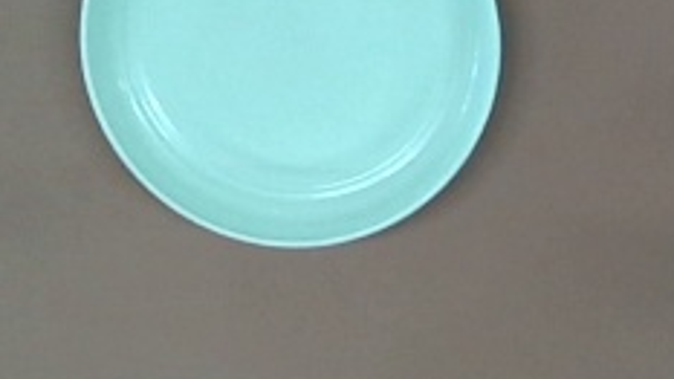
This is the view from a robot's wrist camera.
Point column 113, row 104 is 20 mm above the work surface.
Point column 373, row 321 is 0 mm above the work surface.
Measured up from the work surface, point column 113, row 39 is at 17 mm.
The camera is 536 mm above the work surface.
